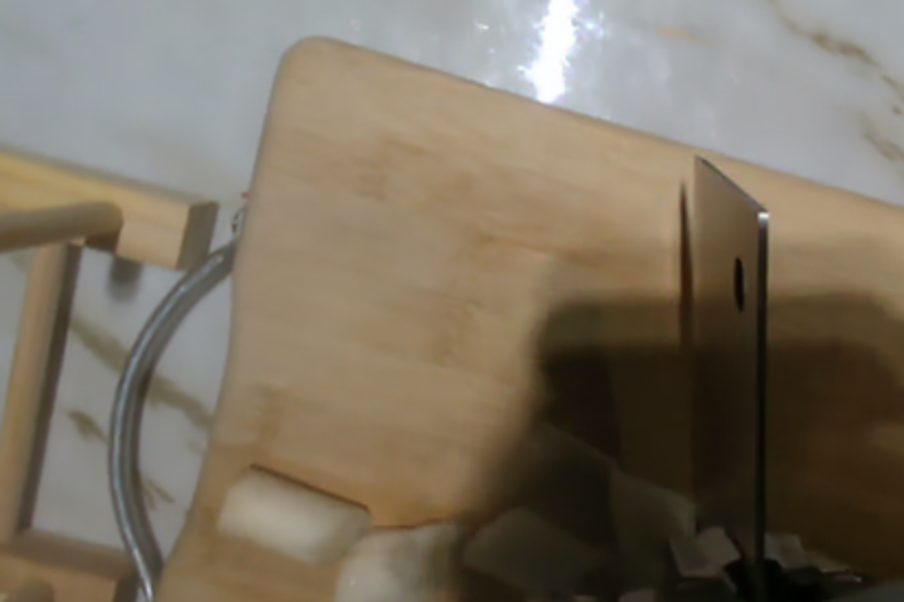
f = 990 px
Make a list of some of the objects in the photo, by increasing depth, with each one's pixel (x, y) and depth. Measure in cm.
white food piece: [276, 513], 27.2 cm
white food piece: [646, 517], 28.8 cm
white food piece: [519, 548], 29.0 cm

